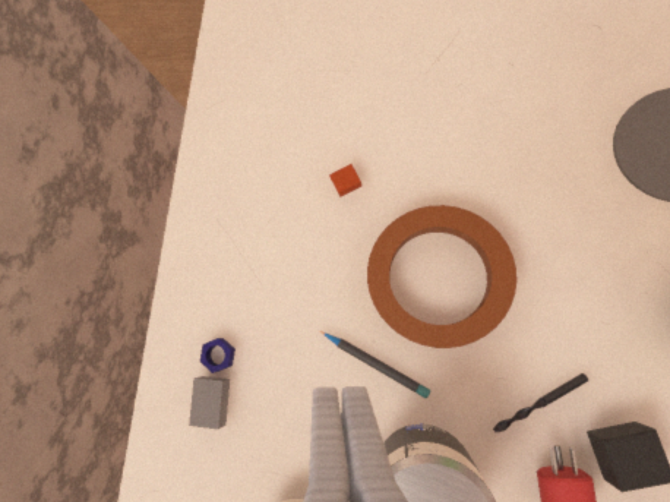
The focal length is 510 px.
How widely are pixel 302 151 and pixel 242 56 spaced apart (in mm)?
116

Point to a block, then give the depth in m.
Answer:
(209, 403), 0.409 m

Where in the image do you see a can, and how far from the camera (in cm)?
(448, 499), 29.5 cm

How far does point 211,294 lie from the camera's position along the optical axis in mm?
444

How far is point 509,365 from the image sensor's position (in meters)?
0.408

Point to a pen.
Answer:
(379,366)

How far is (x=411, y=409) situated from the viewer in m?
0.410

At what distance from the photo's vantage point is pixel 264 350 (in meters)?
0.431

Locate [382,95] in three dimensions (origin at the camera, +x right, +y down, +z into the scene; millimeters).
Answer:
(40, -137, 454)

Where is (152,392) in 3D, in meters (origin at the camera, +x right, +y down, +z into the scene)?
(-0.162, 0.126, 0.436)

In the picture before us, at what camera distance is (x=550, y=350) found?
406 mm

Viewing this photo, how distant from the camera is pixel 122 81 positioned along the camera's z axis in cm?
87.4

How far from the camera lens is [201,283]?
0.447 meters

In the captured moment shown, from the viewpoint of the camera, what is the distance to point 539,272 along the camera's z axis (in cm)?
41.6

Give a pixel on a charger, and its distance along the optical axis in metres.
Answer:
(566, 491), 0.357 metres

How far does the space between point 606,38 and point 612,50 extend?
0.011 meters

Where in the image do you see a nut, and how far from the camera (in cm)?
(208, 351), 42.8 cm
